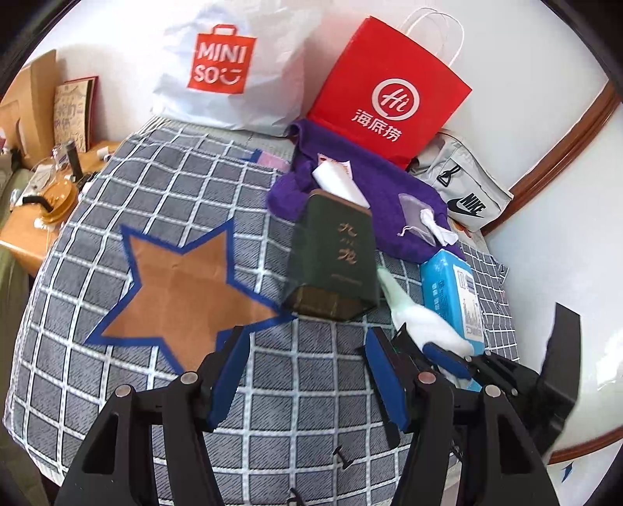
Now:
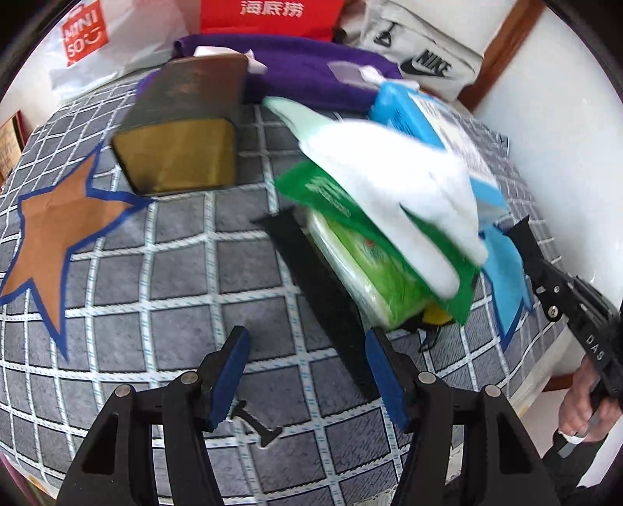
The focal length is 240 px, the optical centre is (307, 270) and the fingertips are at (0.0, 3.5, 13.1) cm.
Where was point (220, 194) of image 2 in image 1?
[338, 325]
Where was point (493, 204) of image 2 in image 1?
[477, 354]
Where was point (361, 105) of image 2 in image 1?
[418, 257]
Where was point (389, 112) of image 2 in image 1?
[437, 278]
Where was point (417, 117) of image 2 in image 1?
[453, 290]
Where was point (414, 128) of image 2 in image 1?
[450, 300]
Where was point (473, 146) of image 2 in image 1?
[479, 305]
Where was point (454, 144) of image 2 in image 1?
[467, 312]
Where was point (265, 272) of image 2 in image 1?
[359, 380]
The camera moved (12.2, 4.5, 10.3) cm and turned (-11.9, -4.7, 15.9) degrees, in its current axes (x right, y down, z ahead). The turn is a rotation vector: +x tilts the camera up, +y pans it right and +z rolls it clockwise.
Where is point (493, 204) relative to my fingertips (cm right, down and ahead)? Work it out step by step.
Match in image 1: (477, 354)
Lens distortion: too large to triangulate
Estimated depth ≈ 14.2 cm
Right of the camera ≈ 14.7 cm
Down from the camera ≈ -5.3 cm
Offset = (right, down, depth) - fingertips = (14.7, -5.3, 14.2) - (0.0, 3.5, 13.1) = (14.7, -8.8, 1.1) cm
Would the fingertips close on that exact spot? no
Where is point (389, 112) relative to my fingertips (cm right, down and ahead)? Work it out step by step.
Match in image 1: (437, 278)
Lens distortion: too large to triangulate
Estimated depth ≈ 18.5 cm
Right of the camera ≈ 7.9 cm
Down from the camera ≈ -15.3 cm
Offset = (right, down, depth) - fingertips = (7.9, -15.3, 18.5) - (0.0, 3.5, 13.1) = (7.9, -18.8, 5.4) cm
Would the fingertips close on that exact spot? no
